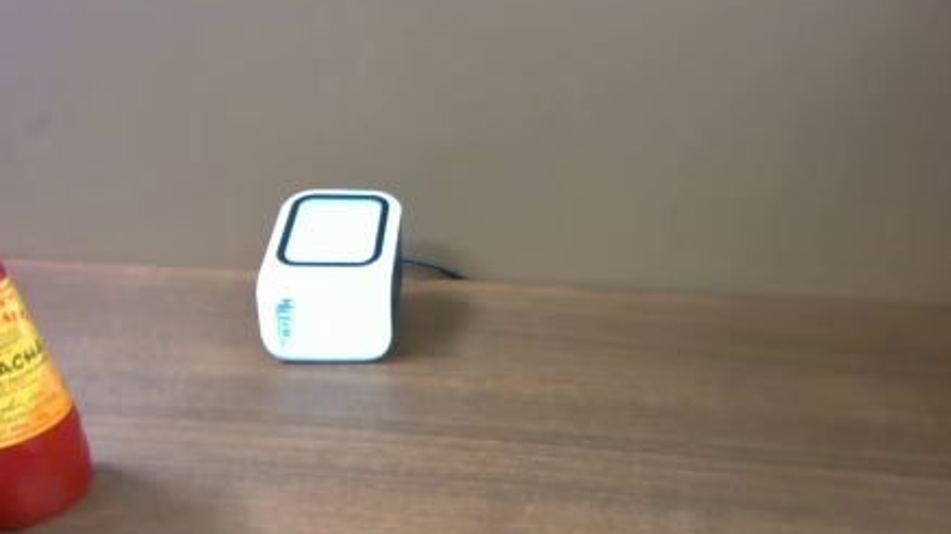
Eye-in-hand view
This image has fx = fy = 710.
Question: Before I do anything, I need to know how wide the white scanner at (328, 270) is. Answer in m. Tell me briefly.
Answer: The true width of the white scanner at (328, 270) is 0.094 m.

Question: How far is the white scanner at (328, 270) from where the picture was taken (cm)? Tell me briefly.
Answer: The distance between the lens and the white scanner at (328, 270) is 47.6 cm.

